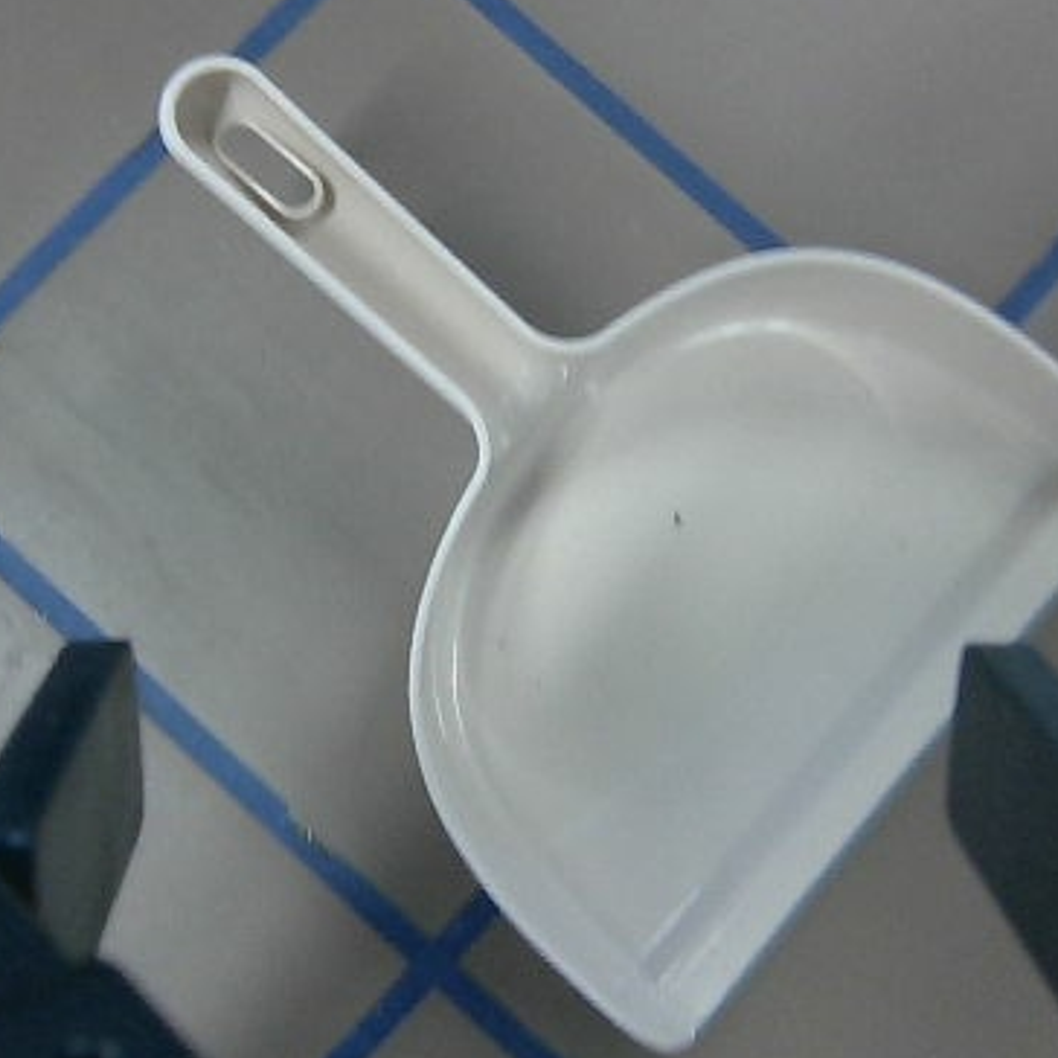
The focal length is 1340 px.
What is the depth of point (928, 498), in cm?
41.2
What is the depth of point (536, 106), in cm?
44.4
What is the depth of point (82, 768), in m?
0.122
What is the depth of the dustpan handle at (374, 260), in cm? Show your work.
Physical size ≈ 15.8 cm
Edge pixels: (174, 75), (534, 409)
Apparent size = √((534 − 174)² + (409 − 75)²) = 491 px
Depth = focal length × physical size / apparent size = 1340 × 15.8 / 491 = 43.1 cm
